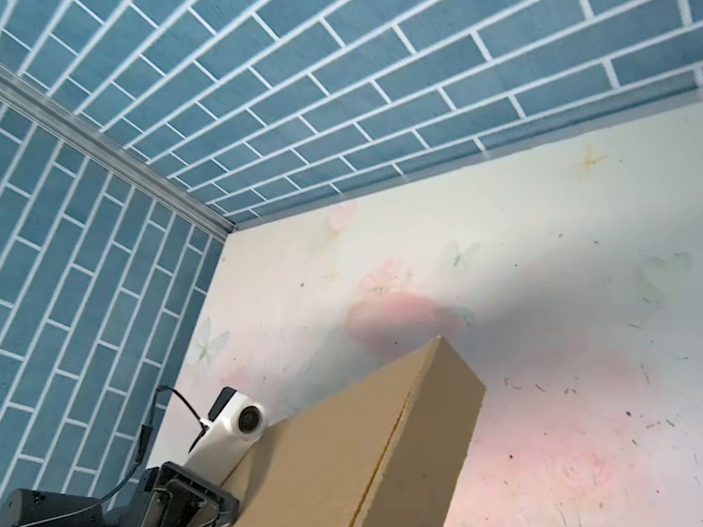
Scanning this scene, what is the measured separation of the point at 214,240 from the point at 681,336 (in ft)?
2.69

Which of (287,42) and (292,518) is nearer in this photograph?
(292,518)

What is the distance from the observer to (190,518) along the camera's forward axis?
12.44 inches

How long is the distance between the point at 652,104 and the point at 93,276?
31.98 inches

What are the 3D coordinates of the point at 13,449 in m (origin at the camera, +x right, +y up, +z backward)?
(-0.505, -0.262, -0.692)

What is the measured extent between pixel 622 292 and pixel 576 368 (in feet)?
0.23

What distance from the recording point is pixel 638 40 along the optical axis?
17.19 inches

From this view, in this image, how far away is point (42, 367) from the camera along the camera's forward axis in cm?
73.7

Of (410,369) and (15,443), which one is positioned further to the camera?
(15,443)

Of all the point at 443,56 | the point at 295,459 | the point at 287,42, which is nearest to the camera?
the point at 295,459

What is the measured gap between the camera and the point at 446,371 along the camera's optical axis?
252 millimetres

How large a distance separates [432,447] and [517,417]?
21.3 cm

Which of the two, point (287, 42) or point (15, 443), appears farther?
point (15, 443)

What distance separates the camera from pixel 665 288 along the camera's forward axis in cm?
37.6

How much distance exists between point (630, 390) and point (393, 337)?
24.3 centimetres

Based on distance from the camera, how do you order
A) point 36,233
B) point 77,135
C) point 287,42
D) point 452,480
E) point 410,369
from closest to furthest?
point 452,480, point 410,369, point 287,42, point 36,233, point 77,135

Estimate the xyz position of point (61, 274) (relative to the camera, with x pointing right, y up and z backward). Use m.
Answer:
(-0.467, -0.021, -0.776)

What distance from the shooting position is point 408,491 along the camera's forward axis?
0.654ft

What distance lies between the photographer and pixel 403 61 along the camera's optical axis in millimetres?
523

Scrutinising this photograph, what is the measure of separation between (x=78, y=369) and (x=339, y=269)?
1.550ft

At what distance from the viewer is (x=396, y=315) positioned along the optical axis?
1.797 feet

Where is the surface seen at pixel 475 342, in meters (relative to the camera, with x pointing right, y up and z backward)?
(0.123, -0.074, -0.465)

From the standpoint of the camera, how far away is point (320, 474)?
0.775 feet
